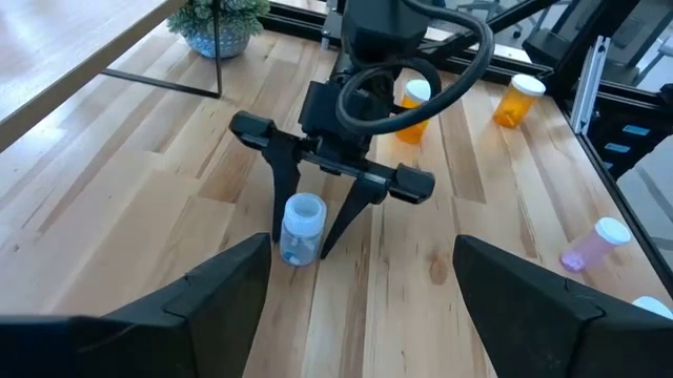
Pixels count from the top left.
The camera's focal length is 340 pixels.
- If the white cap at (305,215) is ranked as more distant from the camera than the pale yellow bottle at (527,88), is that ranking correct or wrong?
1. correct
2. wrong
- 2.
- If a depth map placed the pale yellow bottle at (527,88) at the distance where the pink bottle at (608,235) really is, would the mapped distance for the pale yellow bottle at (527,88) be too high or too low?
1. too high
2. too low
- 2.
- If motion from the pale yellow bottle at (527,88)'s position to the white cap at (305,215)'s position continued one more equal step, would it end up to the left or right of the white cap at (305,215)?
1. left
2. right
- 1.
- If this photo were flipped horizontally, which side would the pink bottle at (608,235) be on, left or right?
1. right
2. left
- 2.
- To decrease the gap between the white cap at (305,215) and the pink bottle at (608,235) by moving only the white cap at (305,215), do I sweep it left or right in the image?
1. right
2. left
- 1.
